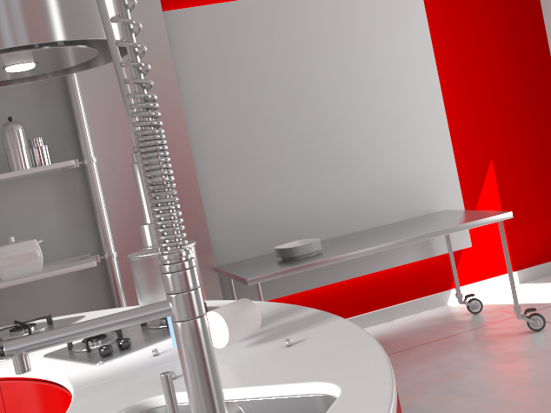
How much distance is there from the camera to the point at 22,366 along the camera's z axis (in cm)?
83

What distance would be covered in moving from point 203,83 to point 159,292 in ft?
8.86

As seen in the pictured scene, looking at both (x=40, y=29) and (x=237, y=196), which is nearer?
(x=40, y=29)

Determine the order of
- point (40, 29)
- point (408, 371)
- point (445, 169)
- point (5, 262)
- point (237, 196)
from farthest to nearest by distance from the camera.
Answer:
point (445, 169) → point (237, 196) → point (408, 371) → point (5, 262) → point (40, 29)

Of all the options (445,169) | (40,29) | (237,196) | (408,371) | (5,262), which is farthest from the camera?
(445,169)

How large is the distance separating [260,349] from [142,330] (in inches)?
20.8

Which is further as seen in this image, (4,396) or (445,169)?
(445,169)

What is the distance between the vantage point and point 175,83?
4407 mm

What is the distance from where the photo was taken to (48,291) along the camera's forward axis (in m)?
4.28

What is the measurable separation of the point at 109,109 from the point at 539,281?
3.20 metres

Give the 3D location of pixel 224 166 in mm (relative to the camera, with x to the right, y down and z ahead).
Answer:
(-303, -238, 4570)

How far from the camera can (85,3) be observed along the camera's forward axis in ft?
6.35

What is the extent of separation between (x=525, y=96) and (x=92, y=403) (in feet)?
15.5

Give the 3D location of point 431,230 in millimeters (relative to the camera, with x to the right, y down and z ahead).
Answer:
(838, 130, 4164)

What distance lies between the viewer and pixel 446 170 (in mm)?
4999

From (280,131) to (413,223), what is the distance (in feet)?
3.18

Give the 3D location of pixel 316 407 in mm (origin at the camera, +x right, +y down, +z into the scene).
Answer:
(70, 342, 1329)

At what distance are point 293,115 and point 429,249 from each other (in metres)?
1.24

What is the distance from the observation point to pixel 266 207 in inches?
183

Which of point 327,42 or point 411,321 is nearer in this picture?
point 327,42

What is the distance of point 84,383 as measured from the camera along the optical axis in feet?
5.38

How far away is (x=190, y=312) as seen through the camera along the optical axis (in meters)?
0.87

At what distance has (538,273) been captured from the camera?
5.54 meters
